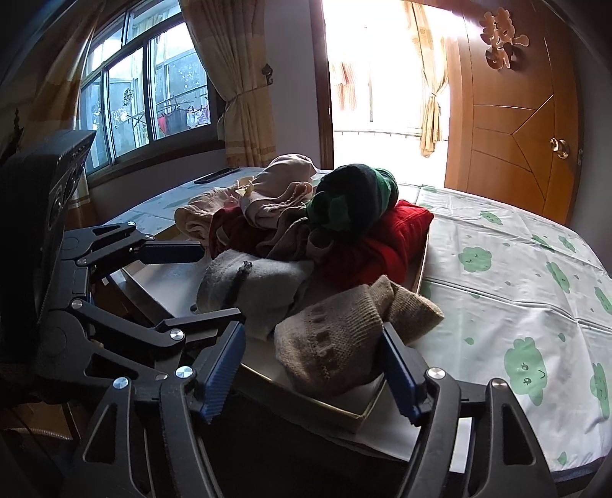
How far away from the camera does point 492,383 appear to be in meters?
0.06

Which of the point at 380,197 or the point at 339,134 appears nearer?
the point at 380,197

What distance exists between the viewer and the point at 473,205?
384 millimetres

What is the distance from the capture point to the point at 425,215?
23.1cm

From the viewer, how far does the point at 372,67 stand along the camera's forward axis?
5.272ft

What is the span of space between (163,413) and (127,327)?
0.223 ft

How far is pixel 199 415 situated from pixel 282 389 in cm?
5.1

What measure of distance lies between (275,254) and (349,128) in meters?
2.29

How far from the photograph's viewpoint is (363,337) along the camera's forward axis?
0.325 ft

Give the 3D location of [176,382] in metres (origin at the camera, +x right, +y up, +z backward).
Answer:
(-0.047, -0.042, -0.064)

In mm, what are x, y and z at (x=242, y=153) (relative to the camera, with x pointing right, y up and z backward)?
(-340, 542, -1057)

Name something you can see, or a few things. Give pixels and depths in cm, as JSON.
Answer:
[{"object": "brown sock", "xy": [344, 345], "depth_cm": 10.0}]

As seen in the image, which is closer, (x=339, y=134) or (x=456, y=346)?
(x=456, y=346)

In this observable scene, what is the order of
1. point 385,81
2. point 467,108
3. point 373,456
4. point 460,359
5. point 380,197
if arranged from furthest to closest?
1. point 385,81
2. point 467,108
3. point 380,197
4. point 460,359
5. point 373,456

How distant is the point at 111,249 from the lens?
5.30 inches

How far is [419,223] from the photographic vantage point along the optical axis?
8.61 inches

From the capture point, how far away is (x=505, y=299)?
0.556ft

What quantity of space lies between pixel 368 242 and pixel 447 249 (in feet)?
0.47
